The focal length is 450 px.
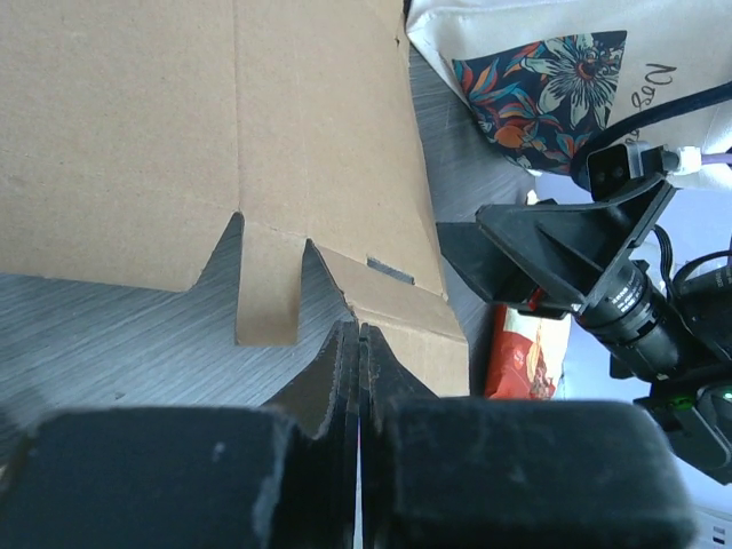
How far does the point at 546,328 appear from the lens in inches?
21.52

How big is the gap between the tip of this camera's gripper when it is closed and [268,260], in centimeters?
4.9

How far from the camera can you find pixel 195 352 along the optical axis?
0.225 m

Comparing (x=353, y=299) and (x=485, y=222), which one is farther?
(x=485, y=222)

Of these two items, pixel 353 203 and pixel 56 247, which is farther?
pixel 353 203

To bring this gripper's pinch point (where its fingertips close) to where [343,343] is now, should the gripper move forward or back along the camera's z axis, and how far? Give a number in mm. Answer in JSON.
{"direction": "back", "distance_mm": 31}

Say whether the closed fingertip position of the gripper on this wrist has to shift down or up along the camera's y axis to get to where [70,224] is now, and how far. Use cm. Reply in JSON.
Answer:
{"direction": "up", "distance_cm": 3.3}

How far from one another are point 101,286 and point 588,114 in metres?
0.390

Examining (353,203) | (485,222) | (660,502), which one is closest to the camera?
(660,502)

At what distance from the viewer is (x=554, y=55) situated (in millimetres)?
360

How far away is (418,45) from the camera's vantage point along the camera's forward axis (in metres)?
0.364

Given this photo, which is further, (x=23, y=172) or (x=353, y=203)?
(x=353, y=203)

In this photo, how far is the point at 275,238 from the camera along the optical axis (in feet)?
0.594

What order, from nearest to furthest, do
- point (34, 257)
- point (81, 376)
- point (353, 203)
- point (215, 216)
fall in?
point (34, 257) → point (215, 216) → point (81, 376) → point (353, 203)

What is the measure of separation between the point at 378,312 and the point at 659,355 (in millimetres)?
255

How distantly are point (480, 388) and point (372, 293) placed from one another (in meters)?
0.351

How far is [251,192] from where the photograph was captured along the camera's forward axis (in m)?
0.181

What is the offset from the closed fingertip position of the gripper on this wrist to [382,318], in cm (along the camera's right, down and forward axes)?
(0.9, -0.2, 2.5)

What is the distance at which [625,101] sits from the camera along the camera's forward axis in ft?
1.184

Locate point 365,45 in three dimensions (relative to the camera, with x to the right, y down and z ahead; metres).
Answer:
(-0.001, -0.156, 0.300)

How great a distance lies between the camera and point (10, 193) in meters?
0.116

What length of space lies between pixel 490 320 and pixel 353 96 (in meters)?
0.325

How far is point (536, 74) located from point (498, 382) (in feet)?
0.955

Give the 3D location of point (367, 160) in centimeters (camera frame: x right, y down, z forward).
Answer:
(0.0, -6.8, 26.3)

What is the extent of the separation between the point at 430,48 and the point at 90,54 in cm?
29.4

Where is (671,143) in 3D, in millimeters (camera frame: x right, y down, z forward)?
(234, -103, 341)

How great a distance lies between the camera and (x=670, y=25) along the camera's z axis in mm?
307
